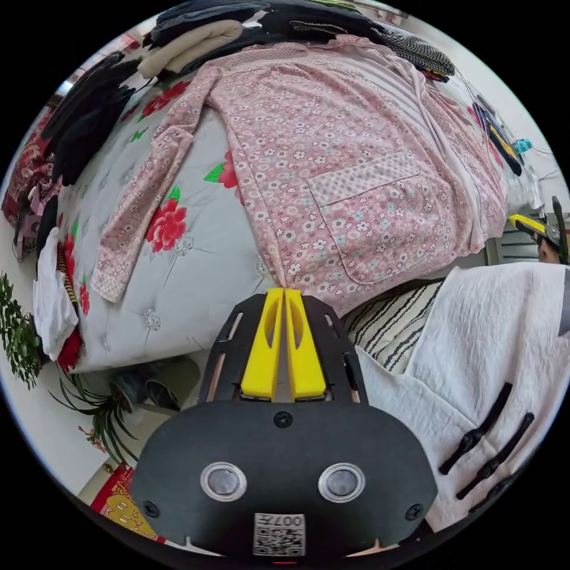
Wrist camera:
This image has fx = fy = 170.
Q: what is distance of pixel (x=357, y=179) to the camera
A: 14.7 cm
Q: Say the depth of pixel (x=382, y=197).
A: 14.6 cm
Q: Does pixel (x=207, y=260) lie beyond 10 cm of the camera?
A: Yes
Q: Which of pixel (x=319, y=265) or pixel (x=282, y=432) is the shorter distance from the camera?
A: Pixel (x=282, y=432)
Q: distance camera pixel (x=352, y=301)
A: 16.9 cm
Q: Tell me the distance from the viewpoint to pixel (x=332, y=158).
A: 14.7 cm
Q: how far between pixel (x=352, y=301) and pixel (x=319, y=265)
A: 5.4 cm
